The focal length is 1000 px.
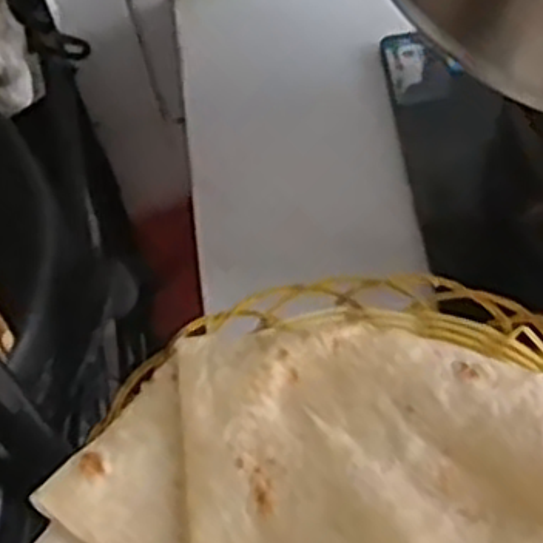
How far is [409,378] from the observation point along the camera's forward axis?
0.38 metres

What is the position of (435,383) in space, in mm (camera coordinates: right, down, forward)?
(62, 43, 374)

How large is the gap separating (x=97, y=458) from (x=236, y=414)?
5.3cm

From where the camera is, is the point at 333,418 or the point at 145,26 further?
the point at 145,26

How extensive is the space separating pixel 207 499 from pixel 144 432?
37mm

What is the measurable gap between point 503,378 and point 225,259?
32.7cm

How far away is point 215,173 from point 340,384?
1.247 feet

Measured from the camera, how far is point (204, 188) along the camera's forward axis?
0.73 meters

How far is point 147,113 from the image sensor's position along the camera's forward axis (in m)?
1.03

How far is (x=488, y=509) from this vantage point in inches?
14.26

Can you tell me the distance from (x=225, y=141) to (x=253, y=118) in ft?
0.12

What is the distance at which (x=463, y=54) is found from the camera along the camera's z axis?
0.41 m

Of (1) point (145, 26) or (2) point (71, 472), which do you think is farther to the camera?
(1) point (145, 26)

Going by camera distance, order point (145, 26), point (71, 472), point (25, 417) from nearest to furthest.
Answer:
point (71, 472) < point (25, 417) < point (145, 26)

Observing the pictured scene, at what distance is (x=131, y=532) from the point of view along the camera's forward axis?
34.9 cm

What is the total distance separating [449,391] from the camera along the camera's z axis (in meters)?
0.37

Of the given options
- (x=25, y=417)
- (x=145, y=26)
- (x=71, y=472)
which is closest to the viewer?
(x=71, y=472)

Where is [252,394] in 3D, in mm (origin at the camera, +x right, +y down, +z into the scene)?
(-7, 46, 370)

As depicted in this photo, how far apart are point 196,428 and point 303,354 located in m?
0.05

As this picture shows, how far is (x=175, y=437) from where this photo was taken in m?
0.37

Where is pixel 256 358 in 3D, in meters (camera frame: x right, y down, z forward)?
(-0.005, 0.033, 0.377)

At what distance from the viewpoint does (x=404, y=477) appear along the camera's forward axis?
0.36m
